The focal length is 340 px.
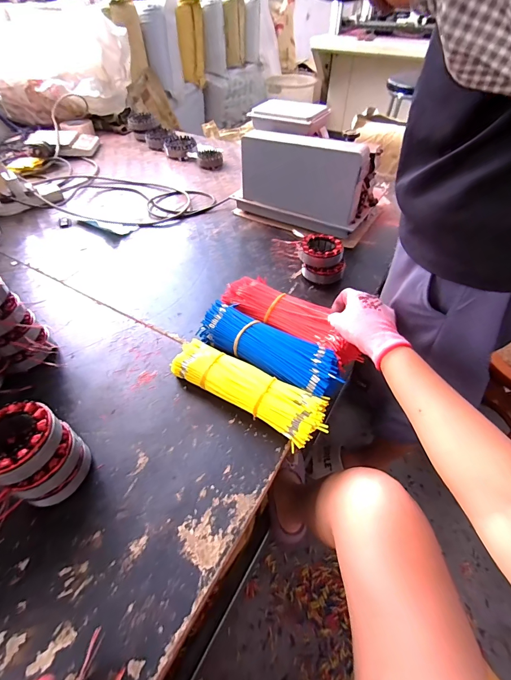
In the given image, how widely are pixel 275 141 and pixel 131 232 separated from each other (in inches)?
16.14

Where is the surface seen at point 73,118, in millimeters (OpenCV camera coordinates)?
(-718, -876, 1311)

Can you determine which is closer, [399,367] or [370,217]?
[399,367]

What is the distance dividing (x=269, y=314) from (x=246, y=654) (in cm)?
74.2

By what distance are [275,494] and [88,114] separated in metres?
1.537

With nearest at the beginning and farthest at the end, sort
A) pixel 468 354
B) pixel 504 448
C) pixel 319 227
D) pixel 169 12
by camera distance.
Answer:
1. pixel 504 448
2. pixel 468 354
3. pixel 319 227
4. pixel 169 12

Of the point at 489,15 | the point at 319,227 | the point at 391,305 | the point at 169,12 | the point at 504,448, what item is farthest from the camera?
the point at 169,12

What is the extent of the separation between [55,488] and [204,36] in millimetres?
2257

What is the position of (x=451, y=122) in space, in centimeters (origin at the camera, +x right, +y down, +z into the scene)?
(20.3, -22.5, 34.4)

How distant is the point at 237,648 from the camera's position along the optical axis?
740 mm

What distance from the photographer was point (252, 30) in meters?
2.069

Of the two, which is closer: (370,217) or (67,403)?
(67,403)

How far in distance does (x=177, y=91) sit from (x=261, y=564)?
2087mm

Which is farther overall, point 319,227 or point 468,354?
point 319,227

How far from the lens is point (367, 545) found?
1.250 feet

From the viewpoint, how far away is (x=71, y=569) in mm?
378

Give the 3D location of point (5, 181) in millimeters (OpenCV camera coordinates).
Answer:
(-659, -420, 879)

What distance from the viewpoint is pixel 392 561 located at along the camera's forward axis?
0.364m

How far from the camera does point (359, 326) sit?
16.84 inches

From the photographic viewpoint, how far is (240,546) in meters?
0.702

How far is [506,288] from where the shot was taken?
38.4 cm

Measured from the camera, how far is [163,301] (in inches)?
27.05

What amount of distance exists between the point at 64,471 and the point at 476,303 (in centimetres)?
53.4
